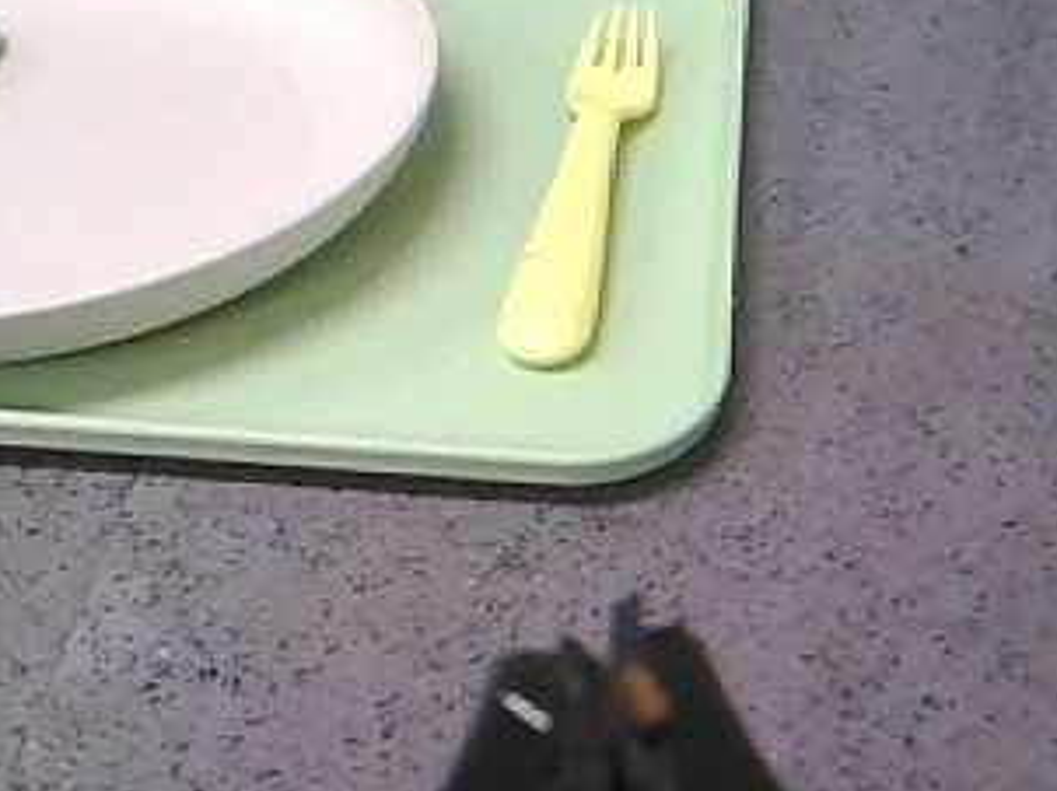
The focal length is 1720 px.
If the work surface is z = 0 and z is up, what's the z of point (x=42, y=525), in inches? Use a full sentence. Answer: Relative to the work surface, the height of point (x=42, y=525) is 0.0 inches.
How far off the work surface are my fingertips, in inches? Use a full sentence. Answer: The fingertips are 6.2 inches off the work surface.
